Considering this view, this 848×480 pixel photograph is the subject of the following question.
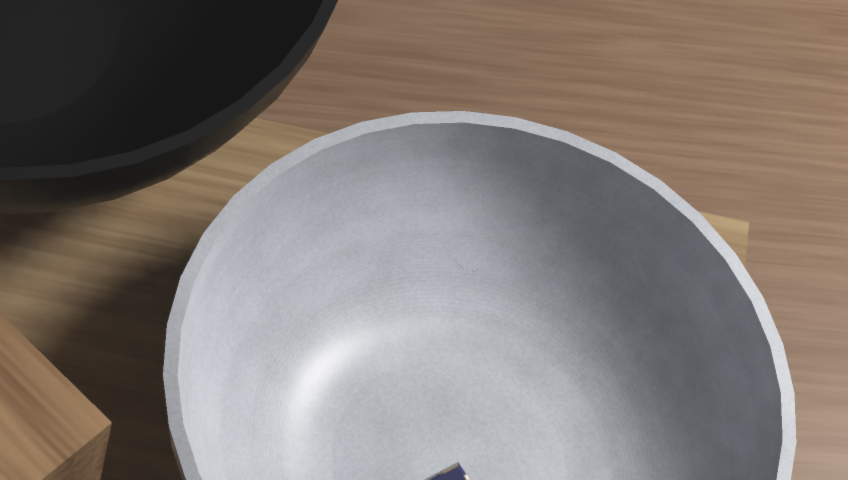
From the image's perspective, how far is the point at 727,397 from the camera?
656 millimetres

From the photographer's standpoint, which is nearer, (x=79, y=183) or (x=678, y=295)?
(x=79, y=183)

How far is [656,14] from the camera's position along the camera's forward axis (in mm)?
737

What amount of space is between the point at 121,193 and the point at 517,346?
10.1 cm

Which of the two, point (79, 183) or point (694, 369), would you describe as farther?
point (694, 369)

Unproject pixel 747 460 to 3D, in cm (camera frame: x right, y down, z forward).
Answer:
(7.0, 4.7, 64.5)

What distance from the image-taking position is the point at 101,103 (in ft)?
2.261

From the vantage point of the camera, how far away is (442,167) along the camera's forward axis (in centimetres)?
66.7

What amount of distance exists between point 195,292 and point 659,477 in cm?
11.2

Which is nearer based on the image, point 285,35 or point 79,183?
point 79,183

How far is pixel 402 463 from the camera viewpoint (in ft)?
2.159

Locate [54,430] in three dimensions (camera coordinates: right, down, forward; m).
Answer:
(-0.072, 0.037, 0.587)

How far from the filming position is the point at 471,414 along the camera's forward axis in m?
0.667

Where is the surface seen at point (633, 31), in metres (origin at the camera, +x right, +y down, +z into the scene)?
(0.051, -0.051, 0.733)

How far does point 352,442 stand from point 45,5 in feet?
0.428

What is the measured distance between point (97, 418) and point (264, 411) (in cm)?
7.0

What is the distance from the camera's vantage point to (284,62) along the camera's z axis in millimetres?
639

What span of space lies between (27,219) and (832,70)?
0.667 ft

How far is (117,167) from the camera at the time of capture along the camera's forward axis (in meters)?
0.618

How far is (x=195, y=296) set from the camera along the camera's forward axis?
2.071 ft

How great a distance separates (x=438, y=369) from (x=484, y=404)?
1.3 cm
